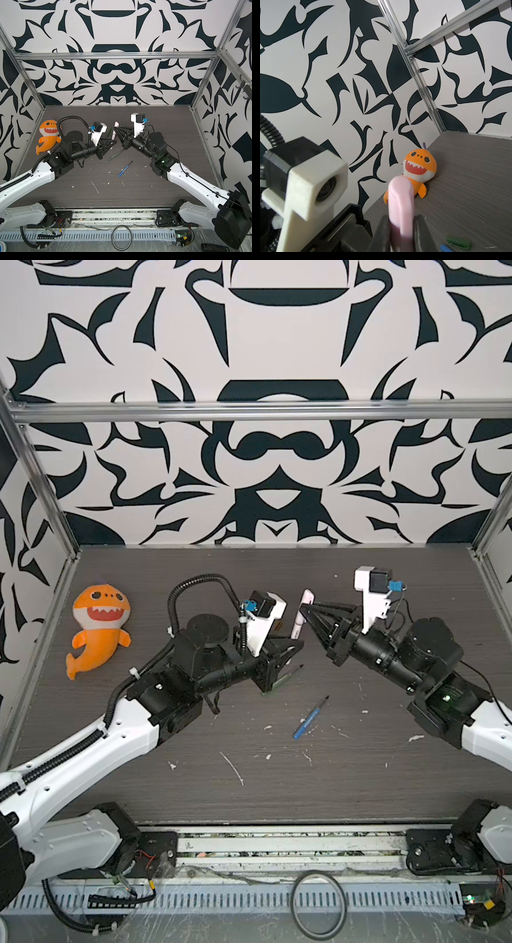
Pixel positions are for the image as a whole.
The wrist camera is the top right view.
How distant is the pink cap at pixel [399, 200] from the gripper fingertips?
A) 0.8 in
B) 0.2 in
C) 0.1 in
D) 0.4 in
A) 0.8 in
